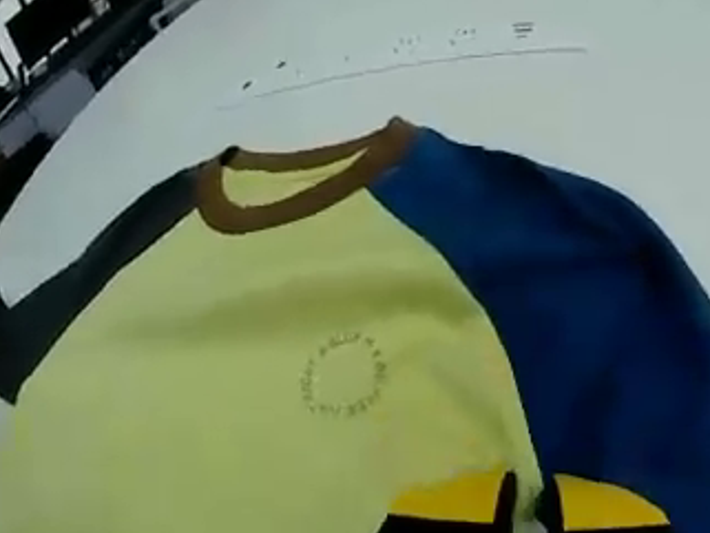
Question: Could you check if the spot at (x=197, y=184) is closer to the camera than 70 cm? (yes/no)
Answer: yes

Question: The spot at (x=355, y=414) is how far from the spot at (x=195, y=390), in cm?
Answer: It comes to 8.0 cm.

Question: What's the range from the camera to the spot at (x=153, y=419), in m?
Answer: Depth: 0.191 m.

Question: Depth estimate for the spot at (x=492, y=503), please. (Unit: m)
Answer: About 0.087 m from the camera.

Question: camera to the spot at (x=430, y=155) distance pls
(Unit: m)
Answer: Around 0.214 m.

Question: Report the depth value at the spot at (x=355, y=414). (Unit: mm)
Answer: Around 153 mm.

